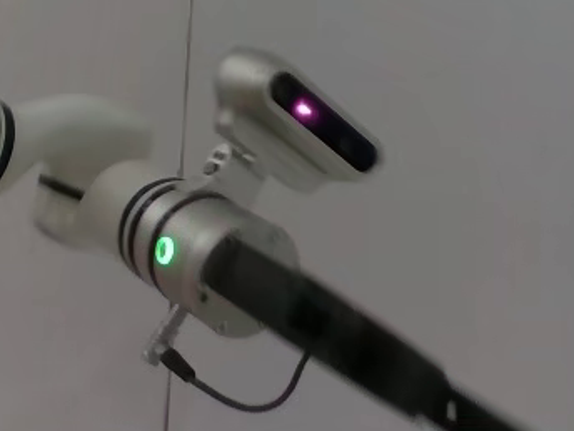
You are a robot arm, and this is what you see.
Question: How far back from the lens is the spot at pixel (69, 64)?
Answer: Approximately 28.0 in

Question: Checking: how far is the spot at pixel (140, 29) from my camera right now?
Answer: Approximately 28.4 in

Question: the depth at the spot at pixel (174, 385)?
Answer: Approximately 29.3 in

